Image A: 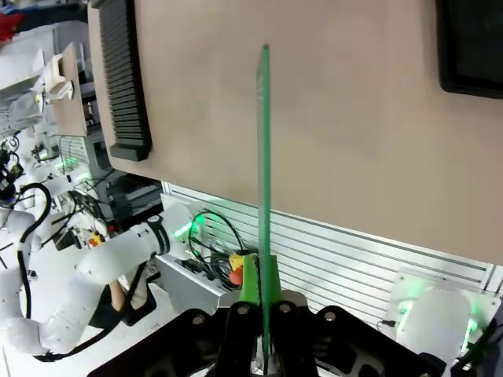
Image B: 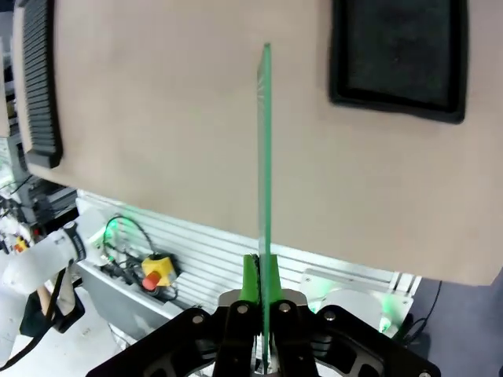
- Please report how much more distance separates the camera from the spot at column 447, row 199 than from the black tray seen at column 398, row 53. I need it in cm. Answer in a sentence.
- The distance from the camera to the spot at column 447, row 199 exceeds that to the black tray seen at column 398, row 53 by 4.0 centimetres.
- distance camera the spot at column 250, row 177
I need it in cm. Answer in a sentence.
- The z-distance from the camera to the spot at column 250, row 177 is 37.2 centimetres.
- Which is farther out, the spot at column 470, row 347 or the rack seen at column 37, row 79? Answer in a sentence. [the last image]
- Seen from the camera, of the spot at column 470, row 347 and the rack seen at column 37, row 79 the further one is the spot at column 470, row 347.
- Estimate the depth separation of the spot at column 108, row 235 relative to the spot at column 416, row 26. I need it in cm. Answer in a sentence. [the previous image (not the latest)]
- Relative to the camera, the spot at column 108, row 235 is deeper than the spot at column 416, row 26 by 158.6 centimetres.
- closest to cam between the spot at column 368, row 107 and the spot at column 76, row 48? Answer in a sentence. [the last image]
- When the spot at column 368, row 107 and the spot at column 76, row 48 are compared by distance to the camera, the closer is the spot at column 368, row 107.
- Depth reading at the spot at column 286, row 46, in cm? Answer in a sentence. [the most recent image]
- The distance between the lens and the spot at column 286, row 46 is 28.5 centimetres.
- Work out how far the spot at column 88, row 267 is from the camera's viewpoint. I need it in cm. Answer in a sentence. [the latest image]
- The z-distance from the camera to the spot at column 88, row 267 is 95.5 centimetres.
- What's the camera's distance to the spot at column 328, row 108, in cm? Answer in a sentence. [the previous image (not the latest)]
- The depth of the spot at column 328, row 108 is 34.2 centimetres.
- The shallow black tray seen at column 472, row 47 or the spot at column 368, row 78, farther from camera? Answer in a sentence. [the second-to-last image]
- Seen from the camera, of the shallow black tray seen at column 472, row 47 and the spot at column 368, row 78 the further one is the spot at column 368, row 78.
